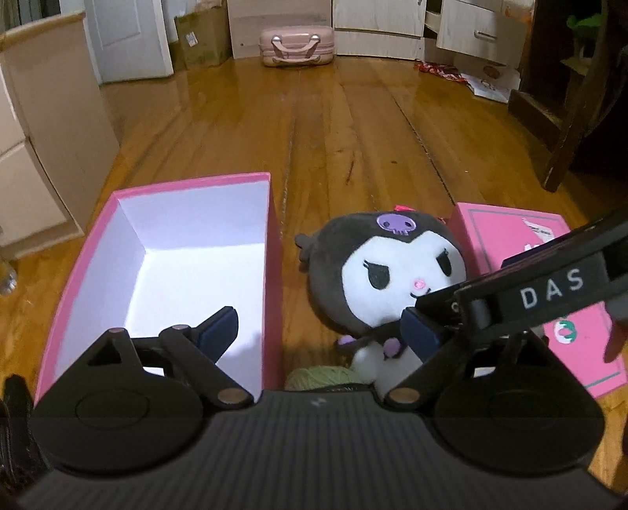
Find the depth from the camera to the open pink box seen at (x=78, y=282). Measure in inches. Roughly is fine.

9 in

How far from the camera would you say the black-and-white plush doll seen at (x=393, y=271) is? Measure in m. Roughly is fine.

0.22 m

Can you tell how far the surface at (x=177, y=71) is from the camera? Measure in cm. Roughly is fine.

102 cm

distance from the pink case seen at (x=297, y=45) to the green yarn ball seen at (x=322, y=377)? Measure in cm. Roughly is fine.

104 cm

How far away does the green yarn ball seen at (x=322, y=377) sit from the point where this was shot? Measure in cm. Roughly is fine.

21 cm

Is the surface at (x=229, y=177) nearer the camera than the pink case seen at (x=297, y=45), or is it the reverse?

the surface at (x=229, y=177)

